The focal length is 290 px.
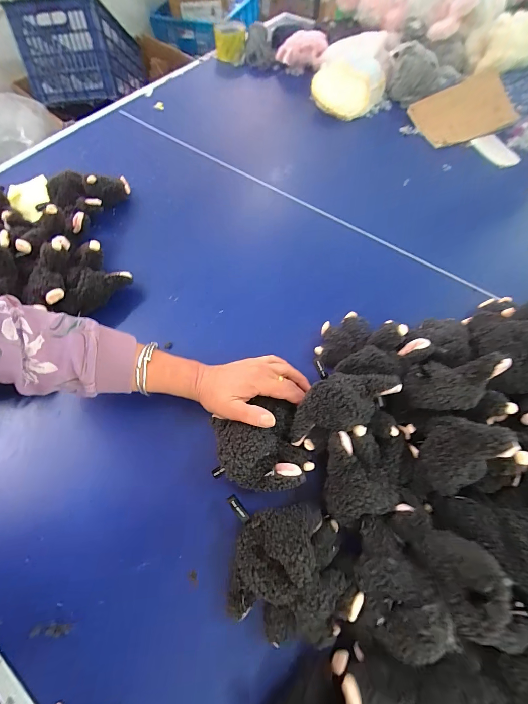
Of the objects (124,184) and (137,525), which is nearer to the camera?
(137,525)

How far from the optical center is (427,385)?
33.1 centimetres

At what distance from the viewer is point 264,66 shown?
809 mm

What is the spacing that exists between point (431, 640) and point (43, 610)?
37.8 centimetres

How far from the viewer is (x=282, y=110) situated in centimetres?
69.8

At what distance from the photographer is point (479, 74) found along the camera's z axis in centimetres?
68.6

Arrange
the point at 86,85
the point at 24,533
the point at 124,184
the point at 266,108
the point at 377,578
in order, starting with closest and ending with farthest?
the point at 377,578, the point at 24,533, the point at 124,184, the point at 266,108, the point at 86,85

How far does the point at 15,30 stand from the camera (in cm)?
94.1

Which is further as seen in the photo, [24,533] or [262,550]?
[24,533]

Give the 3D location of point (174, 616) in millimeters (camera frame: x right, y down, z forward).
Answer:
(-96, 285, 308)

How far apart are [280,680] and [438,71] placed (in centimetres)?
112.9

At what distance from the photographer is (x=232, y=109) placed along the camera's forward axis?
31.22 inches

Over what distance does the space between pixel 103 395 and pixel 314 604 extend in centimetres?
34.9

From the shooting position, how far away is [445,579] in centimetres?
26.0

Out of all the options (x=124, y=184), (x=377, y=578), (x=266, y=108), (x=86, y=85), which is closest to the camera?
(x=377, y=578)

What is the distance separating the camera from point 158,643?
11.72 inches

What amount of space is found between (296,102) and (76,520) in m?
0.936

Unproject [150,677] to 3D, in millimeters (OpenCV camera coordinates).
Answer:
(-114, 326, 287)

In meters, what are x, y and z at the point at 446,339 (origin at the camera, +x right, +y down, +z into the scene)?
(0.239, -0.017, 0.375)

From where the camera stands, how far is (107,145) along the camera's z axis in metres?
0.663

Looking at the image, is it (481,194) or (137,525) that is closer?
(137,525)

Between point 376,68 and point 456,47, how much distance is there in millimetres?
203

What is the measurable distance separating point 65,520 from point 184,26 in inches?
70.92
